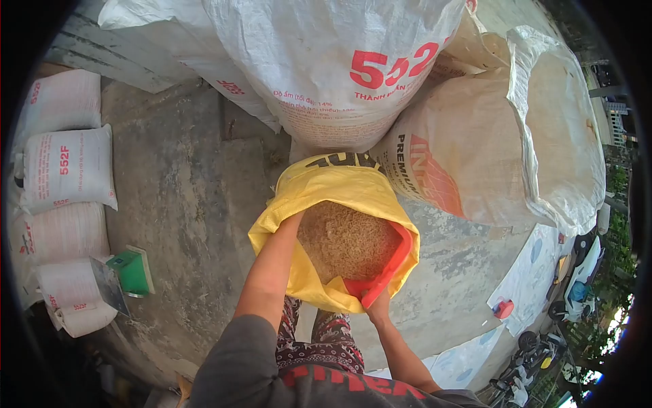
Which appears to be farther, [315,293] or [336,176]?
[336,176]

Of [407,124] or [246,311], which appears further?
[407,124]

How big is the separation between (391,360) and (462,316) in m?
1.60

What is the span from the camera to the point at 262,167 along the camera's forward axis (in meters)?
1.00

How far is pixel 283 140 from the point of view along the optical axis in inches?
39.50

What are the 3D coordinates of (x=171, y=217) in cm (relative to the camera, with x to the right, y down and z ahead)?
(-87.6, 4.7, 93.5)

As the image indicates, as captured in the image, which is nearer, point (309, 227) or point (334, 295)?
point (334, 295)

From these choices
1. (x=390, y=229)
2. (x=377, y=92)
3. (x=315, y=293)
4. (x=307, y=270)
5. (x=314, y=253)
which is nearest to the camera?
(x=377, y=92)

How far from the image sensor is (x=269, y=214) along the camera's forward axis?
389 millimetres

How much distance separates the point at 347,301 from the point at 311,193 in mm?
259

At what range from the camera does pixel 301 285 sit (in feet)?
1.40

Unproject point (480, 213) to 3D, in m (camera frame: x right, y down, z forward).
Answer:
(0.289, 0.009, 0.316)

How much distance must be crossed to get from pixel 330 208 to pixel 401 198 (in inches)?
27.97

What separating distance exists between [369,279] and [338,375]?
372 mm

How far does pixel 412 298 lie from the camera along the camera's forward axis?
1280 millimetres

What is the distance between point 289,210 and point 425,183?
32.3 centimetres

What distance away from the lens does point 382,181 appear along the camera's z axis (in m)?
0.50

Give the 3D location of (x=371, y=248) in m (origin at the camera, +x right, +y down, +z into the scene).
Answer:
(0.116, 0.103, 0.525)

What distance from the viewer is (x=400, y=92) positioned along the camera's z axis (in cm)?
29.3

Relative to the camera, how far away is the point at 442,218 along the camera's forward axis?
45.96 inches

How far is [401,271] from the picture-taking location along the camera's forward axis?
1.825 feet

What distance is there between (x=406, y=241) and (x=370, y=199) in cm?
12.7

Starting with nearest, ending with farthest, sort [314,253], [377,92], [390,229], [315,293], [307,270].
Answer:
[377,92] < [315,293] < [307,270] < [390,229] < [314,253]
